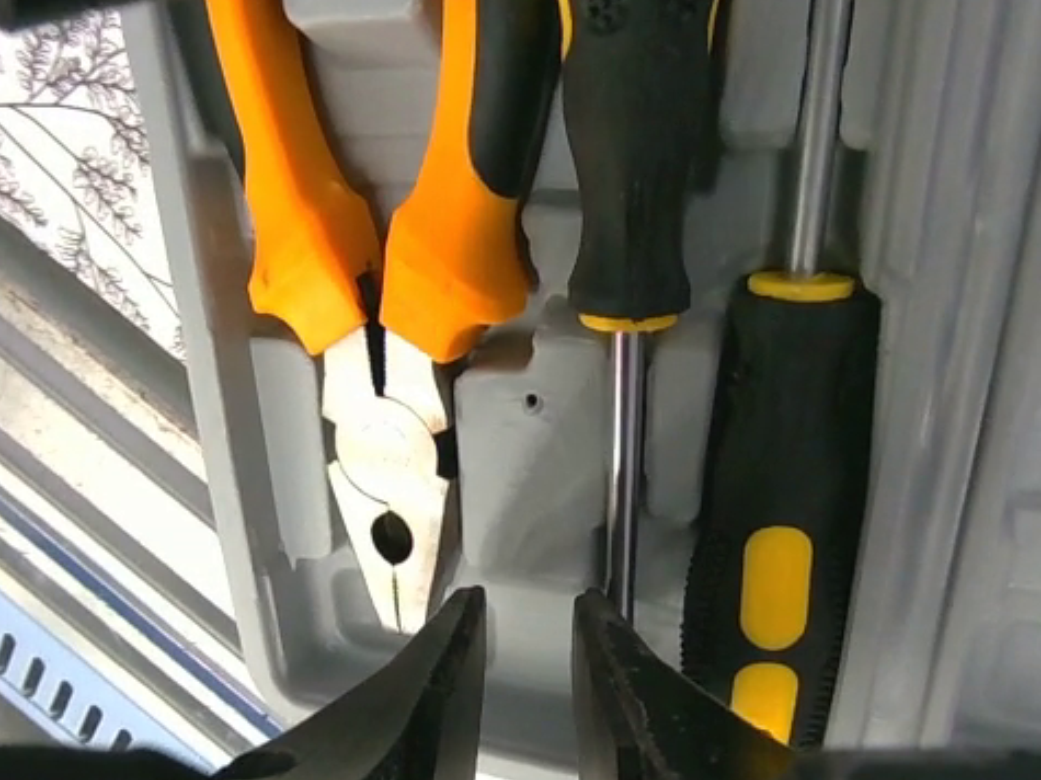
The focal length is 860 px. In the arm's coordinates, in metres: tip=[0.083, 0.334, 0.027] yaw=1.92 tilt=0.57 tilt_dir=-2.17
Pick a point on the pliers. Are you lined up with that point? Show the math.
Pliers: pixel (395, 312)
Where the gripper would land: (537, 596)
Offset right in the image ≈ -0.020 m
Offset up in the image ≈ 0.050 m
Image right, in the arm's axes = (cos(yaw), sin(yaw)) = (cos(1.92), sin(1.92)) = (-0.342, 0.940)
Image up, in the arm's axes = (-sin(yaw), cos(yaw)) = (-0.940, -0.342)
Move = offset right * image right + offset up * image up = -0.020 * (-0.342, 0.940) + 0.050 * (-0.940, -0.342) = (-0.040, -0.036) m
Target = tip + move = (0.083, 0.334) + (-0.040, -0.036) = (0.043, 0.298) m
Distance to move = sqrt((-0.040)^2 + (-0.036)^2) = 0.054 m
Lined up (within 0.02 m)? 0.054 >= 0.02, so no
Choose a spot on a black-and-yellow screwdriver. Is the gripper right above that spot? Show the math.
Black-and-yellow screwdriver: pixel (794, 395)
Where the gripper would land: (537, 596)
Offset right in the image ≈ 0.040 m
Offset up in the image ≈ 0.043 m
Image right, in the arm's axes = (cos(yaw), sin(yaw)) = (cos(1.92), sin(1.92)) = (-0.342, 0.940)
Image up, in the arm's axes = (-sin(yaw), cos(yaw)) = (-0.940, -0.342)
Move = offset right * image right + offset up * image up = 0.040 * (-0.342, 0.940) + 0.043 * (-0.940, -0.342) = (-0.054, 0.023) m
Target = tip + move = (0.083, 0.334) + (-0.054, 0.023) = (0.029, 0.357) m
Distance to move = sqrt((-0.054)^2 + 0.023^2) = 0.059 m
Lined up (within 0.02 m)? 0.059 >= 0.02, so no
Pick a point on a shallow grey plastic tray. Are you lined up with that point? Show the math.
Shallow grey plastic tray: pixel (1033, 220)
Where the gripper would land: (537, 596)
Offset right in the image ≈ 0.066 m
Offset up in the image ≈ 0.067 m
Image right, in the arm's axes = (cos(yaw), sin(yaw)) = (cos(1.92), sin(1.92)) = (-0.342, 0.940)
Image up, in the arm's axes = (-sin(yaw), cos(yaw)) = (-0.940, -0.342)
Move = offset right * image right + offset up * image up = 0.066 * (-0.342, 0.940) + 0.067 * (-0.940, -0.342) = (-0.086, 0.039) m
Target = tip + move = (0.083, 0.334) + (-0.086, 0.039) = (-0.003, 0.373) m
Distance to move = sqrt((-0.086)^2 + 0.039^2) = 0.094 m
Lined up (within 0.02 m)? 0.094 >= 0.02, so no
